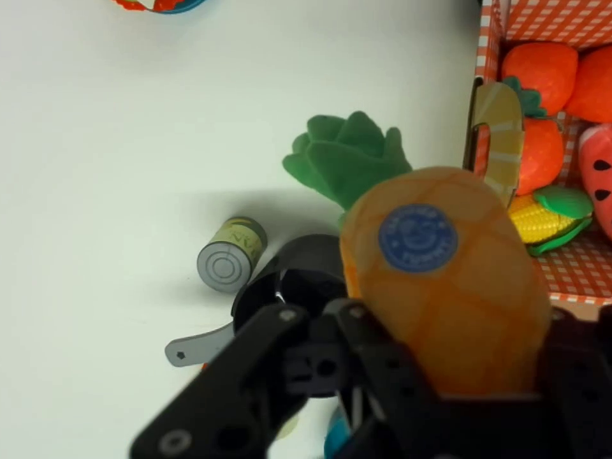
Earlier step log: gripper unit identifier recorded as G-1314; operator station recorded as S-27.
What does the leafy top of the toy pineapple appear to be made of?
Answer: It appears to be made of soft fabric, such as felt or plush.
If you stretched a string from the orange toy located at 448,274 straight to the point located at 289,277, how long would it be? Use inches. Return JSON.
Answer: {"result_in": 9.2}
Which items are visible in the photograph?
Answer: The photograph shows a plush pineapple, a small toy can, a dark container with a grey handle nearby, a box lined with checked fabric holding toy produce, and parts of a black gripper.
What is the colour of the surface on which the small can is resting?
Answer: The surface is white.
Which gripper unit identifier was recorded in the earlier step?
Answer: G-1314
